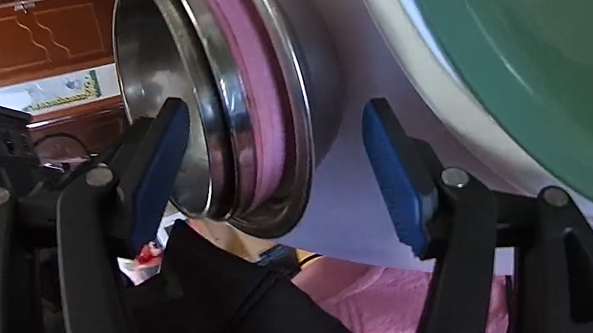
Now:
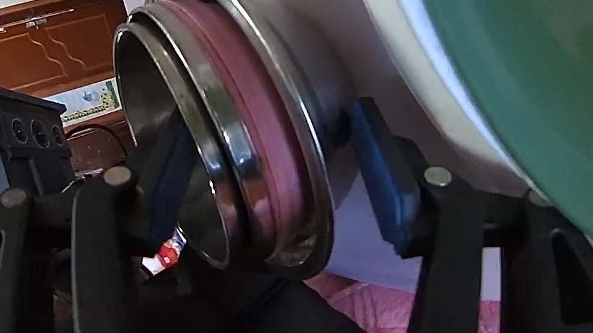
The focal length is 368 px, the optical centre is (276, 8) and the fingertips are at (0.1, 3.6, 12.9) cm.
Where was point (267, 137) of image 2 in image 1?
[259, 89]
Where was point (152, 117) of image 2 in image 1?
[148, 75]
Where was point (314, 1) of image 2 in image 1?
out of view
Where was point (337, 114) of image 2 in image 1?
[326, 81]
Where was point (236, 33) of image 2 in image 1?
out of view
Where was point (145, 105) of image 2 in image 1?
[138, 63]
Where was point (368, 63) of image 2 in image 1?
[355, 36]
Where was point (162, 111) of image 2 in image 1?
[159, 68]
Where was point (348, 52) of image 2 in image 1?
[336, 25]
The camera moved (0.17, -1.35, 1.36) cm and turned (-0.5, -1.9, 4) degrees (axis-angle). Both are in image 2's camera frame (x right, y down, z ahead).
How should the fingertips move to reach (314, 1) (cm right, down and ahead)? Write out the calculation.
In image 1: out of view, so can't triangulate
Depth ≈ 15.1 cm
Right of the camera = (x − centre x) × depth / focal length = (314 − 276) × 15.1 / 368 = 1.6 cm
Down from the camera = (y − centre y) × depth / focal length = (1 − 8) × 15.1 / 368 = -0.3 cm
From the fingertips = (right, down, depth) − fingertips = (1.6, -0.3, 15.1) − (0.1, 3.6, 12.9) = (1.5, -3.9, 2.2) cm
Would the fingertips close on that exact spot? no
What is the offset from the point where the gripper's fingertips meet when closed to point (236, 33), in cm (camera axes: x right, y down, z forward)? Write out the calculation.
In image 1: out of view, so can't triangulate
Depth ≈ 11.2 cm
Right of the camera = (x − centre x) × depth / focal length = (236 − 276) × 11.2 / 368 = -1.2 cm
Down from the camera = (y − centre y) × depth / focal length = (33 − 8) × 11.2 / 368 = 0.8 cm
From the fingertips = (right, down, depth) − fingertips = (-1.2, 0.8, 11.2) − (0.1, 3.6, 12.9) = (-1.3, -2.8, -1.7) cm
Would the fingertips close on that exact spot? no
